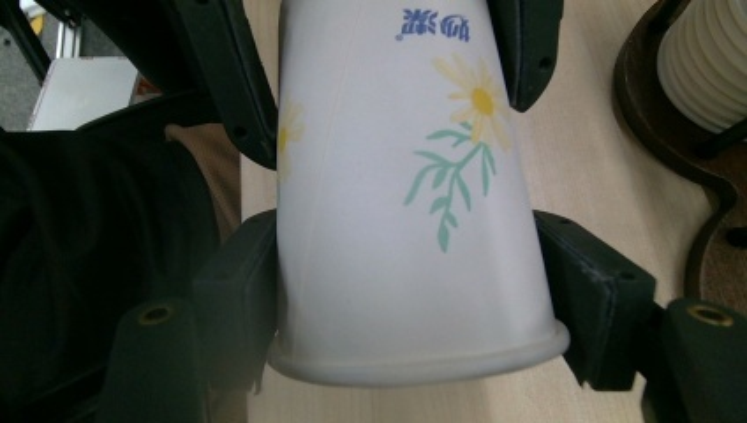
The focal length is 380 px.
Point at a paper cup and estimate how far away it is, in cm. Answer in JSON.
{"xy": [416, 305], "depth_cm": 5.5}
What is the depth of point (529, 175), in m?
0.181
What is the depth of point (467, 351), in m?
0.055
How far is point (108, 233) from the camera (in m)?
0.248
